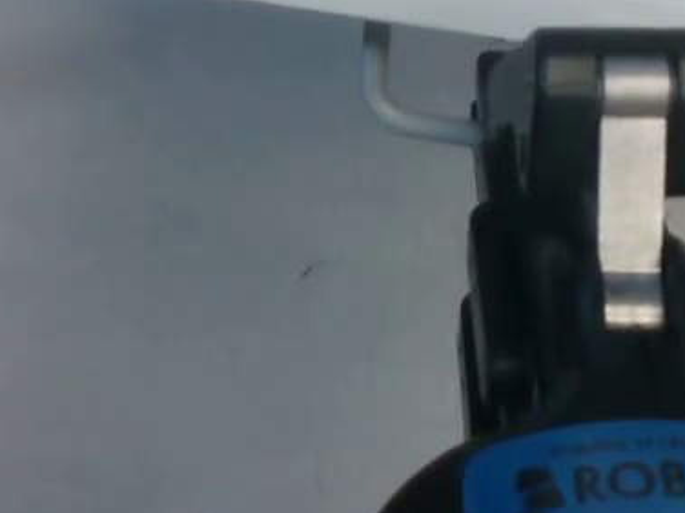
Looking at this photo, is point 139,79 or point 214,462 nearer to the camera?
point 139,79

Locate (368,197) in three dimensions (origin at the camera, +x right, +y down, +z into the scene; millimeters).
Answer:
(13, -30, 556)

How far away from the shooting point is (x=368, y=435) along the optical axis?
59.9 cm

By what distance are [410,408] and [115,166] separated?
0.200m

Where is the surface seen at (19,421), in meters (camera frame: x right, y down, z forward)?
(-0.184, 0.094, 0.641)

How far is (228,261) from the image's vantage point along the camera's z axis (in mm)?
583

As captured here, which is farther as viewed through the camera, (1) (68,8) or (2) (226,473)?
(2) (226,473)

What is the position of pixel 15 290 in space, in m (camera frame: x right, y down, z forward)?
(-0.178, 0.018, 0.614)

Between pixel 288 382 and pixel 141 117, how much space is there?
0.160 m

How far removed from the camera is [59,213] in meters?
0.594

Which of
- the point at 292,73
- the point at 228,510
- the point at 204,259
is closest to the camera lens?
the point at 292,73

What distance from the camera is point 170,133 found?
1.859 ft

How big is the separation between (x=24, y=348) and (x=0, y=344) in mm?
14

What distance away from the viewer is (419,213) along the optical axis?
553mm

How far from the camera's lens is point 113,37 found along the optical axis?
55.7 cm

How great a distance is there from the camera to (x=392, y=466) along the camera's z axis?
1.976 ft

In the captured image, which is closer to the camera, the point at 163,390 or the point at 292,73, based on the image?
the point at 292,73

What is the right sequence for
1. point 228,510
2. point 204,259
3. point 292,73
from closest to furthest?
point 292,73, point 204,259, point 228,510

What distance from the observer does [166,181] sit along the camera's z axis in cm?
57.5

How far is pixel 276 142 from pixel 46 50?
0.409 feet

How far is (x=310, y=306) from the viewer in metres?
0.582

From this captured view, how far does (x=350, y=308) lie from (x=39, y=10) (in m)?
0.216

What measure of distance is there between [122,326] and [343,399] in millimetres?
127
